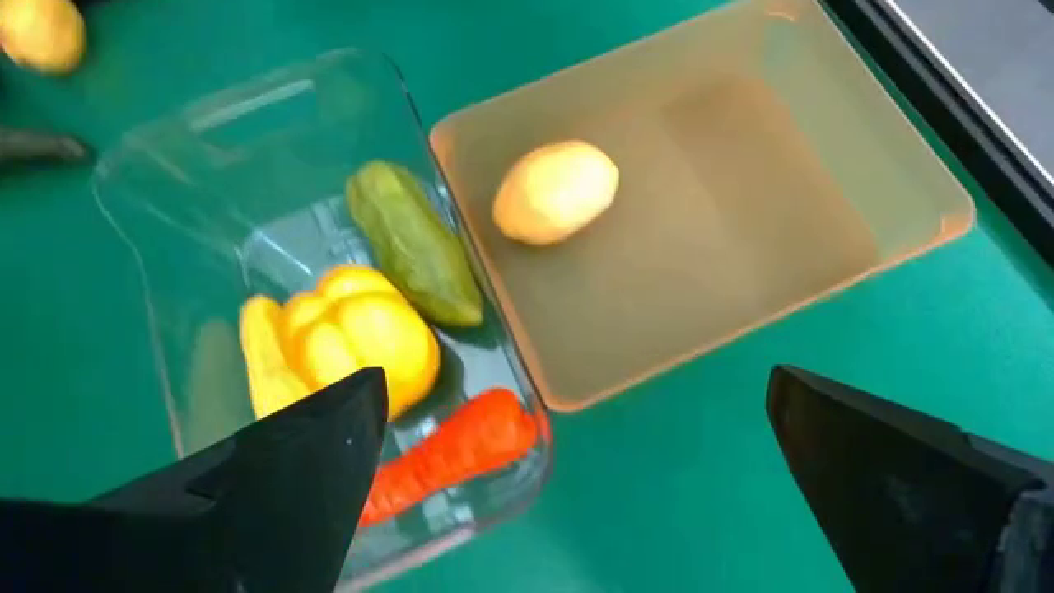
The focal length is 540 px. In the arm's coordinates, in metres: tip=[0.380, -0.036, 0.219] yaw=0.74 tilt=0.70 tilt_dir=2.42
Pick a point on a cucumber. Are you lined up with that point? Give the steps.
Cucumber: pixel (412, 247)
Going straight down, the gripper lands at: (588, 449)
Gap right in the picture ≈ -0.097 m
Gap up in the picture ≈ 0.109 m
Picture right, in the arm's axes = (cos(yaw), sin(yaw)) = (cos(0.74), sin(0.74)) = (0.738, 0.674)
Picture up, in the arm's axes = (-sin(yaw), cos(yaw)) = (-0.674, 0.738)
Move = gap right · picture right + gap up · picture up = -0.097 · (0.738, 0.674) + 0.109 · (-0.674, 0.738) = (-0.145, 0.015) m
New position = tip + move = (0.380, -0.036) + (-0.145, 0.015) = (0.235, -0.021) m
Distance to move = √((-0.145)² + 0.015²) = 0.146 m
Lined up (within 0.02 m)? 0.146 ≥ 0.02, so no
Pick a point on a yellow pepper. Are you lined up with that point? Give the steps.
Yellow pepper: pixel (356, 336)
Going straight down, the gripper lands at: (588, 449)
Gap right in the picture ≈ -0.111 m
Gap up in the picture ≈ 0.049 m
Picture right, in the arm's axes = (cos(yaw), sin(yaw)) = (cos(0.74), sin(0.74)) = (0.738, 0.674)
Picture up, in the arm's axes = (-sin(yaw), cos(yaw)) = (-0.674, 0.738)
Move = gap right · picture right + gap up · picture up = -0.111 · (0.738, 0.674) + 0.049 · (-0.674, 0.738) = (-0.115, -0.039) m
New position = tip + move = (0.380, -0.036) + (-0.115, -0.039) = (0.265, -0.075) m
Distance to move = √((-0.115)² + (-0.039)²) = 0.121 m
Lined up (within 0.02 m)? 0.121 ≥ 0.02, so no
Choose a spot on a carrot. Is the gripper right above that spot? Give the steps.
Carrot: pixel (470, 445)
Going straight down, the gripper lands at: (588, 449)
Gap right in the picture ≈ -0.063 m
Gap up in the picture ≈ 0.001 m
Picture right, in the arm's axes = (cos(yaw), sin(yaw)) = (cos(0.74), sin(0.74)) = (0.738, 0.674)
Picture up, in the arm's axes = (-sin(yaw), cos(yaw)) = (-0.674, 0.738)
Move = gap right · picture right + gap up · picture up = -0.063 · (0.738, 0.674) + 0.001 · (-0.674, 0.738) = (-0.047, -0.042) m
New position = tip + move = (0.380, -0.036) + (-0.047, -0.042) = (0.333, -0.078) m
Distance to move = √((-0.047)² + (-0.042)²) = 0.063 m
Lined up (within 0.02 m)? 0.063 ≥ 0.02, so no
